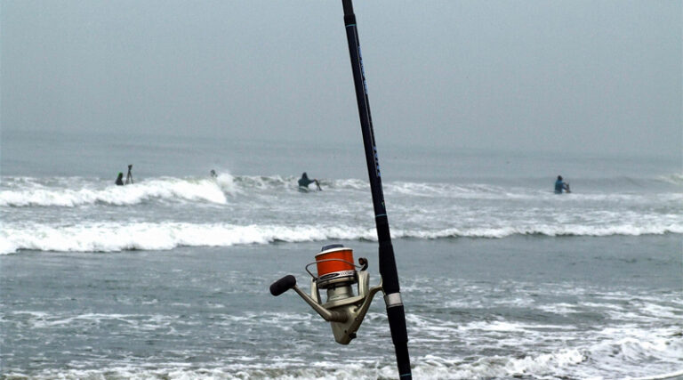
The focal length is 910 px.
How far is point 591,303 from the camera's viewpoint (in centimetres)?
1202

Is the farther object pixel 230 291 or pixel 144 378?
pixel 230 291

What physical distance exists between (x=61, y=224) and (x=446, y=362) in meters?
12.4

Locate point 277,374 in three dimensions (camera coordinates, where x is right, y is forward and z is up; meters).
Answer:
(-0.55, 7.95, -1.60)

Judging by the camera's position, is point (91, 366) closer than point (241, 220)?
Yes

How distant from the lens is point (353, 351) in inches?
349

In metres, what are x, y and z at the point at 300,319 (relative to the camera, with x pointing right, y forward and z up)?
(-0.47, 10.46, -1.48)

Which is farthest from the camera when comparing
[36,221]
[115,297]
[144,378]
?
[36,221]

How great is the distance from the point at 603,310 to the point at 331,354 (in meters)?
4.36

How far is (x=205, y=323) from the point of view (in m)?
10.1

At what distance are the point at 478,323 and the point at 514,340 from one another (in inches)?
35.5

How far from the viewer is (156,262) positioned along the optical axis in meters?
15.2

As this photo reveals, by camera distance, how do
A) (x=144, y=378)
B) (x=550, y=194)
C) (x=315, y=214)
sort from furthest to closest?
(x=550, y=194)
(x=315, y=214)
(x=144, y=378)

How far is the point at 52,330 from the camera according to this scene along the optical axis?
9312 mm

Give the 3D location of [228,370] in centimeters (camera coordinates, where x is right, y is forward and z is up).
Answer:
(-100, 804, -159)

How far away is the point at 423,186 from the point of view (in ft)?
135

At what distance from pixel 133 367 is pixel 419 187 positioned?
108 feet

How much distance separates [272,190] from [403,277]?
2015cm

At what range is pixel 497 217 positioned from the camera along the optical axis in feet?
88.0

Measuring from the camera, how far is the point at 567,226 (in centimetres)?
2423

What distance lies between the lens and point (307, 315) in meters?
10.8

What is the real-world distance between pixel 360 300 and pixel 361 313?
6cm

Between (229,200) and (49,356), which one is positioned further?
(229,200)
